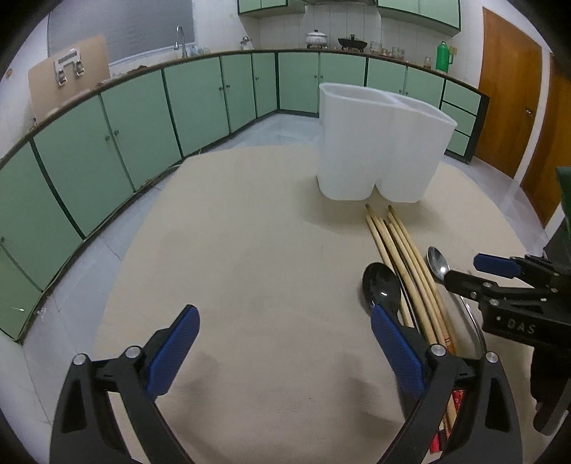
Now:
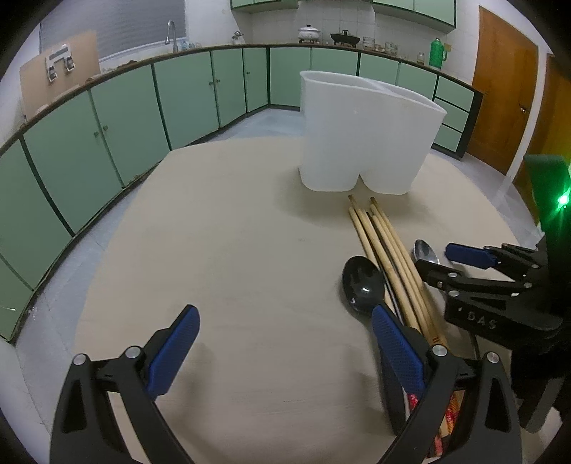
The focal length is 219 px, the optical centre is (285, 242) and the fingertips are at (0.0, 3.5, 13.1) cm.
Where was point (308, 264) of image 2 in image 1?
[329, 270]
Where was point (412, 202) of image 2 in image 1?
[423, 210]
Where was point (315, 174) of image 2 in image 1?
[333, 184]
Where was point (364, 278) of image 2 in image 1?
[382, 283]
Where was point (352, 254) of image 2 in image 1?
[370, 260]
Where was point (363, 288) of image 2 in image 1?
[381, 292]
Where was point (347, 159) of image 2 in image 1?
[363, 169]
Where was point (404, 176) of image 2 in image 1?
[417, 185]
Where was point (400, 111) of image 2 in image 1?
[414, 124]
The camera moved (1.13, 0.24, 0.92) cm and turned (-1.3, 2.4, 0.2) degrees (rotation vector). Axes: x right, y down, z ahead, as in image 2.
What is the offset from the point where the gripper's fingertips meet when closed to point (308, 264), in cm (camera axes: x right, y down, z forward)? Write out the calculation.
Match in image 1: (329, 270)
Lens distortion: small
Without the rotation = (329, 270) rotated by (1.3, -2.4, -0.2) degrees = (320, 265)
Disparity in x = 320 - 308 = 12 px
Pixels from centre = 320 - 285 = 35 px
Depth = (focal length * move right - pixels from centre * move ahead) / disparity = (219 * 1.13 - 35 * 0.92) / 12 = (247.47 - 32.2) / 12 = 215.27 / 12 = 17.9 cm
Right of the camera = (x - centre x) * depth / focal length = (308 - 285) * 17.9 / 219 = 1.9 cm
Down from the camera = (y - centre y) * depth / focal length = (264 - 242) * 17.9 / 219 = 1.8 cm
From the fingertips = (right, down, depth) - fingertips = (1.9, 1.8, 17.9) - (0.0, 3.5, 13.1) = (1.9, -1.7, 4.8) cm
Is that point where the fingertips would close? no
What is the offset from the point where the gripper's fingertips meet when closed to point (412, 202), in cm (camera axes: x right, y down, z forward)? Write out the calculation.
Match in image 1: (423, 210)
Lens distortion: too large to triangulate
Depth ~ 24.2 cm
Right of the camera ~ 16.1 cm
Down from the camera ~ -5.2 cm
From the fingertips = (right, down, depth) - fingertips = (16.1, -5.2, 24.2) - (0.0, 3.5, 13.1) = (16.1, -8.7, 11.1) cm
Is that point where the fingertips would close? no
